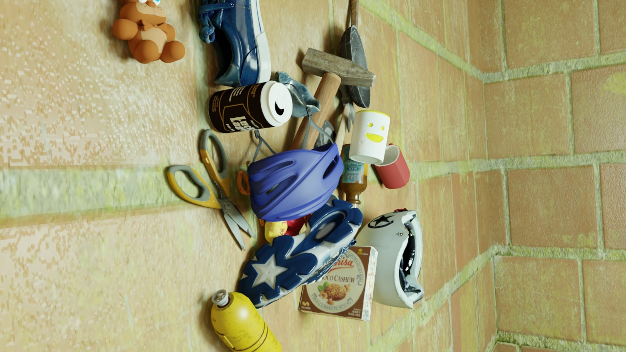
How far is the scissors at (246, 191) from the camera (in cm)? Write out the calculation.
Edges: (246, 161), (261, 226)
True size across the view ≈ 12.4 cm
Apparent size = sqrt((261 - 246)^2 + (226 - 161)^2) = 67 px
Focal length ≈ 450 px
Distance from the camera = focal length * true size / apparent size = 450 * 12.4 / 67 = 83.3 cm
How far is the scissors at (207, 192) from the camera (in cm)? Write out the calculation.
Edges: (175, 165), (252, 237)
True size across the view ≈ 17.7 cm
Apparent size = sqrt((252 - 175)^2 + (237 - 165)^2) = 105 px
Distance from the camera = focal length * true size / apparent size = 450 * 17.7 / 105 = 75.9 cm
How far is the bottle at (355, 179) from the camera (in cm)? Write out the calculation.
Edges: (349, 144), (346, 200)
True size across the view ≈ 13.6 cm
Apparent size = sqrt((349 - 346)^2 + (200 - 144)^2) = 56 px
Distance from the camera = focal length * true size / apparent size = 450 * 13.6 / 56 = 109.3 cm
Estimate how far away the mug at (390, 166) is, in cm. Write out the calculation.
Edges: (386, 145), (405, 184)
True size across the view ≈ 12.5 cm
Apparent size = sqrt((405 - 386)^2 + (184 - 145)^2) = 43 px
Distance from the camera = focal length * true size / apparent size = 450 * 12.5 / 43 = 130.8 cm
